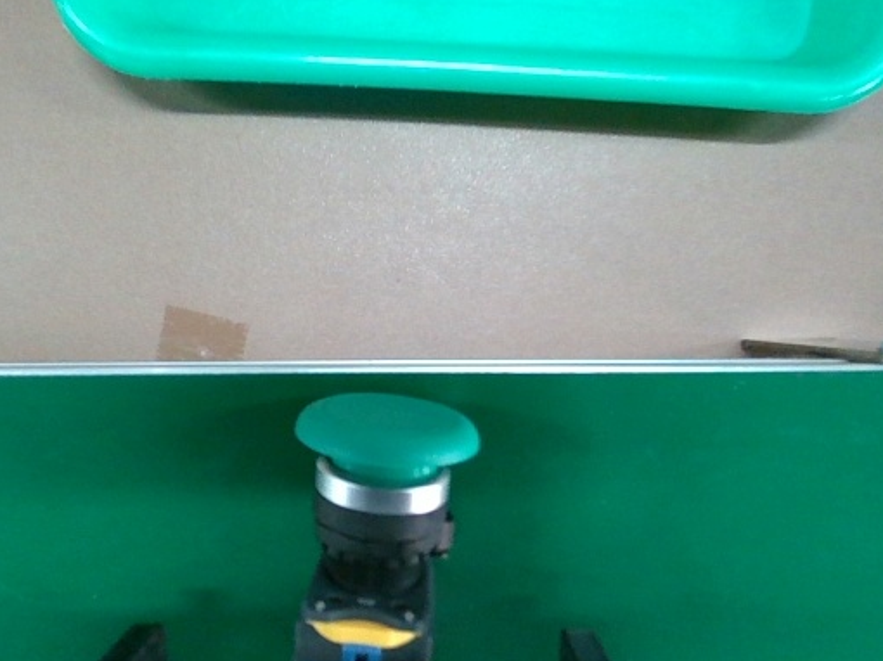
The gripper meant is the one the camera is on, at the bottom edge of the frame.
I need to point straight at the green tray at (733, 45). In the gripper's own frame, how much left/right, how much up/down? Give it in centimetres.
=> right 11, then up 17
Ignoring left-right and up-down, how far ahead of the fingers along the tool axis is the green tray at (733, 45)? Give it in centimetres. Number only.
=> 7
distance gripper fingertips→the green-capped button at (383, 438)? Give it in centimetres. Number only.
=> 6
